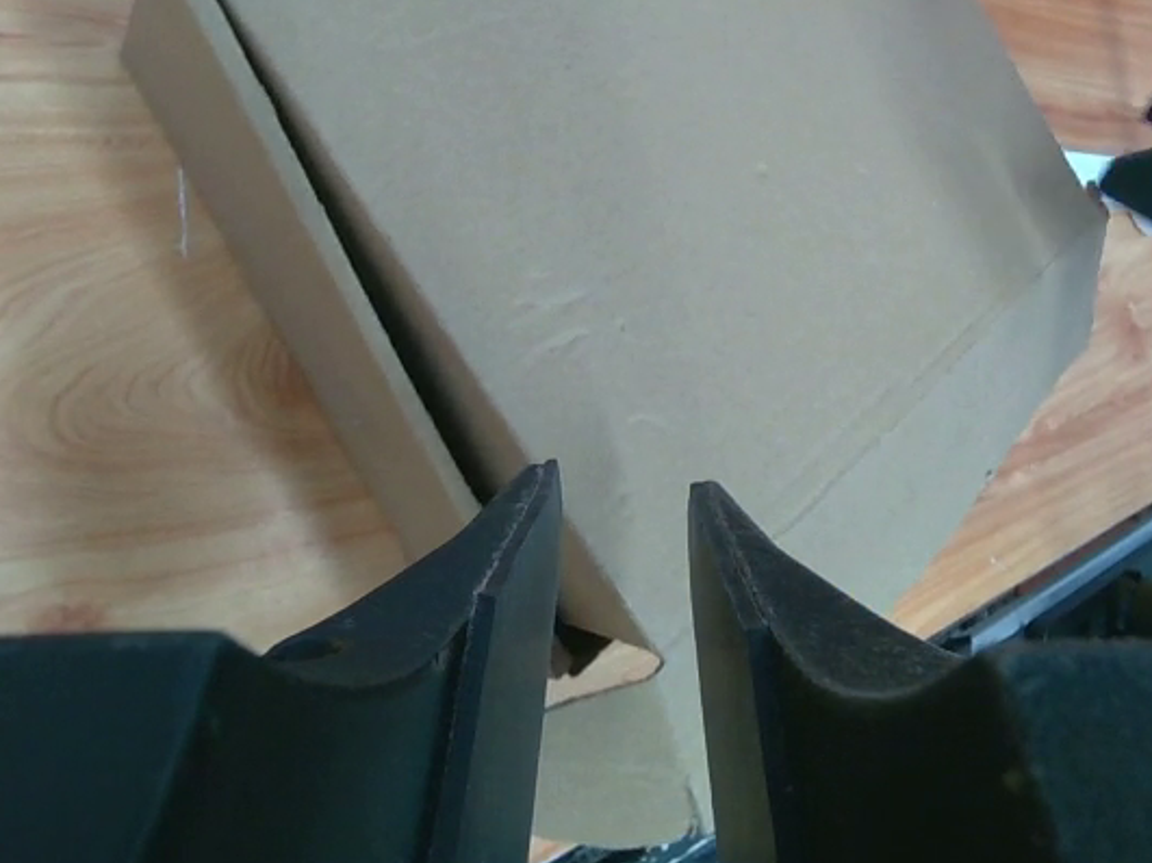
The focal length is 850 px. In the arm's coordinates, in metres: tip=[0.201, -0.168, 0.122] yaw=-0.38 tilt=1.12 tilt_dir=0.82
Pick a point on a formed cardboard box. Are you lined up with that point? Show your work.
Formed cardboard box: pixel (643, 170)
Where the gripper would land if lowered straight down: (398, 484)
Offset right in the image ~ 0.033 m
Offset up in the image ~ 0.078 m
Image right, in the arm's axes = (cos(yaw), sin(yaw)) = (cos(-0.38), sin(-0.38)) = (0.929, -0.371)
Image up, in the arm's axes = (-sin(yaw), cos(yaw)) = (0.371, 0.929)
Move = offset right * image right + offset up * image up = 0.033 * (0.929, -0.371) + 0.078 * (0.371, 0.929) = (0.060, 0.060) m
New position = tip + move = (0.201, -0.168) + (0.060, 0.060) = (0.261, -0.108) m
Length of the move = sqrt(0.060**2 + 0.060**2) = 0.085 m
Lined up (within 0.02 m)? 0.085 >= 0.02, so no
